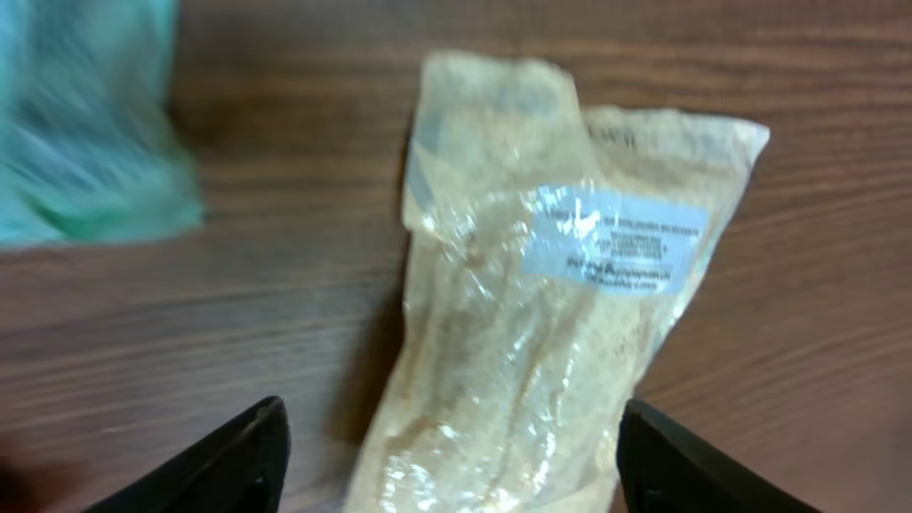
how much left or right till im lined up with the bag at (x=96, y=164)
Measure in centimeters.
Laterally, the bag at (x=96, y=164) lies away from the gripper tips by 7.9 centimeters to the left.
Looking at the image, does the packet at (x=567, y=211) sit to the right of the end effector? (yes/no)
yes
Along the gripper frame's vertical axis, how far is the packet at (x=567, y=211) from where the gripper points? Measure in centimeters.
In the gripper frame, the vertical correction needed to align with the packet at (x=567, y=211) is 2.1 centimeters up.
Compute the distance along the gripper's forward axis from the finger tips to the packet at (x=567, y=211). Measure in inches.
Along the gripper's pointing direction, the packet at (x=567, y=211) lies ahead of the fingertips by 2.8 inches.
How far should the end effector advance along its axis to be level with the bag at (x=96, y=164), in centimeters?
The approach-axis offset between the TCP and the bag at (x=96, y=164) is 2.8 centimeters.
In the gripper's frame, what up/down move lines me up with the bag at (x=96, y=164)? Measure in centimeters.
The up/down move of the end effector in its own frame that lines it up with the bag at (x=96, y=164) is 4.7 centimeters up.
